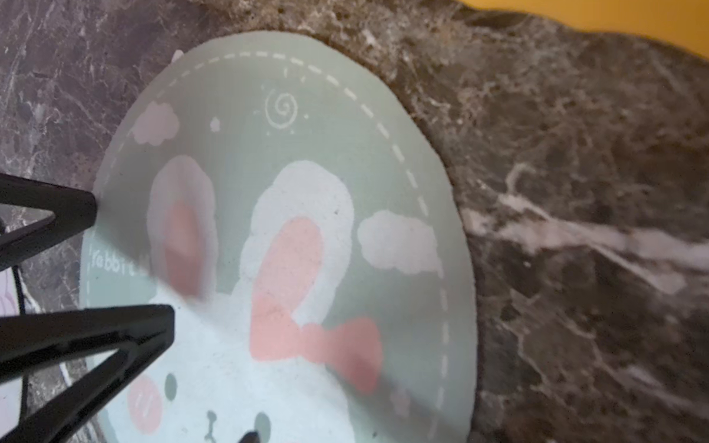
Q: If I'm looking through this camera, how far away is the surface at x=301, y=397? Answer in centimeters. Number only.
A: 13.2
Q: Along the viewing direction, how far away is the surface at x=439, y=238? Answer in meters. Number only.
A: 0.108
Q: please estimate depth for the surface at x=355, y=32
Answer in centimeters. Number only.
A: 11.9
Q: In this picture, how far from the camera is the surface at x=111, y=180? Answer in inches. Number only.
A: 7.2
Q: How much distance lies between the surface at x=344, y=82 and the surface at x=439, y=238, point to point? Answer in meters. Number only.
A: 0.054
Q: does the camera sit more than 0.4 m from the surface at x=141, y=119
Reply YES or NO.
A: NO
